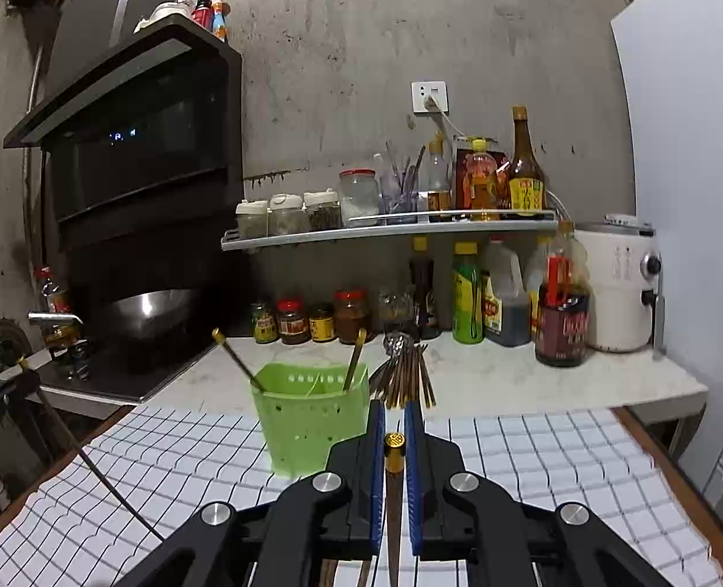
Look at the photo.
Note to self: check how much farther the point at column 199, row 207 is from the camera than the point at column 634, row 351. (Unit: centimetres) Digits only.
27.5

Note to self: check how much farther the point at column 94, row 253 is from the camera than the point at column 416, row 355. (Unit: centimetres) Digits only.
26.8

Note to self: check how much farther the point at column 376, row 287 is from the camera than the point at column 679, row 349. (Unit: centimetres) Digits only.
37.4

